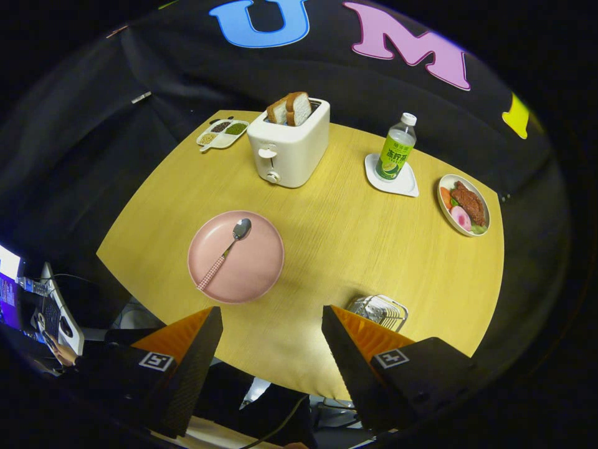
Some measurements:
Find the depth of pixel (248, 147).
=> 56.0 centimetres
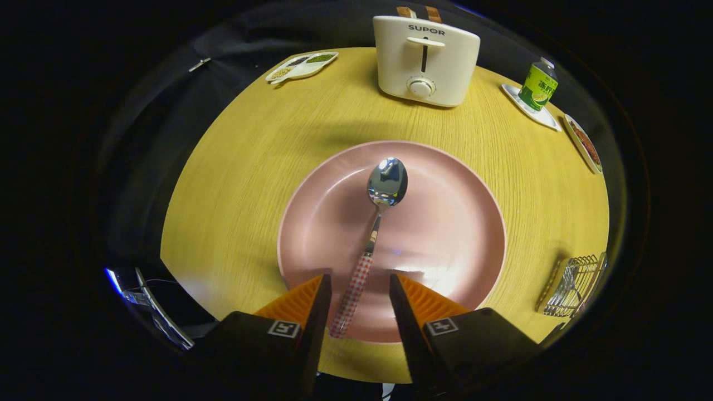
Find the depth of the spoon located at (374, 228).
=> 15.4 centimetres
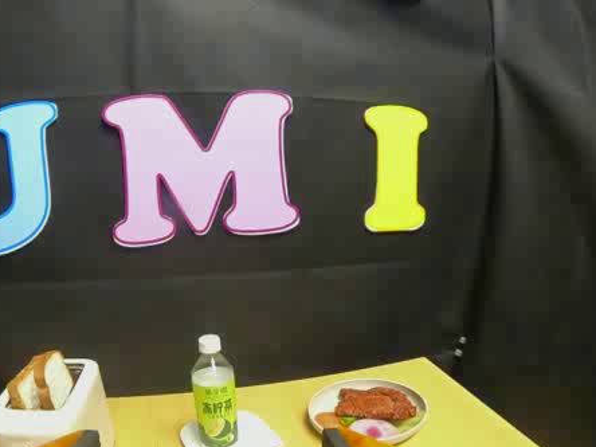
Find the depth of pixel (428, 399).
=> 68.8 centimetres
